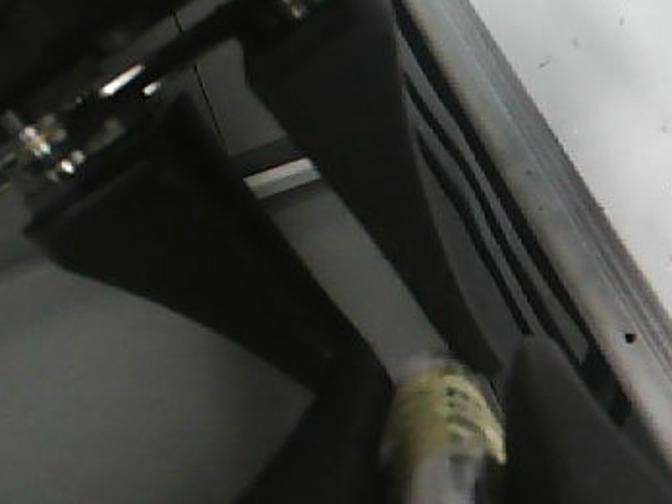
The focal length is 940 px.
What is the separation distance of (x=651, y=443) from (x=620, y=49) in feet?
0.35

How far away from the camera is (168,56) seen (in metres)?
0.13

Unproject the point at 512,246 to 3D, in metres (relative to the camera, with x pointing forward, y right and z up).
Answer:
(0.274, 0.052, 0.001)

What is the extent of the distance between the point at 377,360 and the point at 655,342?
148 mm

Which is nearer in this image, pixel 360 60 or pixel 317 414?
pixel 317 414

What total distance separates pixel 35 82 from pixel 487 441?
77 mm

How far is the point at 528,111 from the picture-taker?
0.28 metres

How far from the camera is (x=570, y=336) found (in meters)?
0.26

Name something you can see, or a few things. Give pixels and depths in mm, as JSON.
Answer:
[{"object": "marker", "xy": [445, 420], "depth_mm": 100}]

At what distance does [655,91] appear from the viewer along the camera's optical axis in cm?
24.6

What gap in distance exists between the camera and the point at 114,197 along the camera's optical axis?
13.5 cm

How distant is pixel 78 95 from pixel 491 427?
73 mm

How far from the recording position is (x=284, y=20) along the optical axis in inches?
5.14

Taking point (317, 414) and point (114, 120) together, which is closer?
point (317, 414)

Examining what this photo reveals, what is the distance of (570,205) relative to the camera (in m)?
0.26

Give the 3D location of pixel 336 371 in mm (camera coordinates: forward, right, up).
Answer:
(105, 0, -13)

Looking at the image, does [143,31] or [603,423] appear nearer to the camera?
[603,423]

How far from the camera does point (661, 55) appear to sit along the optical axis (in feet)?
0.81
